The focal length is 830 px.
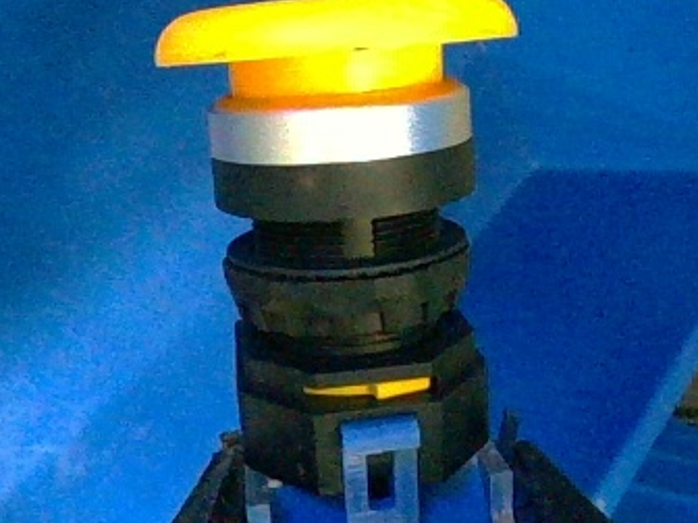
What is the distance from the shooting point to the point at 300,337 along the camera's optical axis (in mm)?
88

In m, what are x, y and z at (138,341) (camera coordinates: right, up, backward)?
(-0.100, -0.038, -0.386)

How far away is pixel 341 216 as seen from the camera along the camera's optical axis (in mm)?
82

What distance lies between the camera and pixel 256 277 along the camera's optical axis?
3.43 inches

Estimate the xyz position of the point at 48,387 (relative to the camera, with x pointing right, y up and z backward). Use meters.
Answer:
(-0.133, -0.056, -0.359)

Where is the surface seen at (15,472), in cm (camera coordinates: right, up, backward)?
(-14.5, -9.2, -35.0)

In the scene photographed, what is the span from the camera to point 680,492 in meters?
0.526

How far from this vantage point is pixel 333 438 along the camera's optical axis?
0.280 feet

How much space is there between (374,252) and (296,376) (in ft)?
0.050

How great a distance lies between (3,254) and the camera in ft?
1.131

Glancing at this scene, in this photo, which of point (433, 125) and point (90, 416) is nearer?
point (433, 125)

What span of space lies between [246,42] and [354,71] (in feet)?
0.036

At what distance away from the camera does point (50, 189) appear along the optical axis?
35.7 cm

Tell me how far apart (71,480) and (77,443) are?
0.055 feet

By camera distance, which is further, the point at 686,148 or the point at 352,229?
the point at 686,148

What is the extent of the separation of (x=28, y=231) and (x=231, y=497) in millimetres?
298

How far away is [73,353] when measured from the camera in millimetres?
366

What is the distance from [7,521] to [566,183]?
14.36 inches

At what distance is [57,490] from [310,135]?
32.8cm

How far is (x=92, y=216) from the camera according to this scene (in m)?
0.370

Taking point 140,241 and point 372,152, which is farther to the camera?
point 140,241
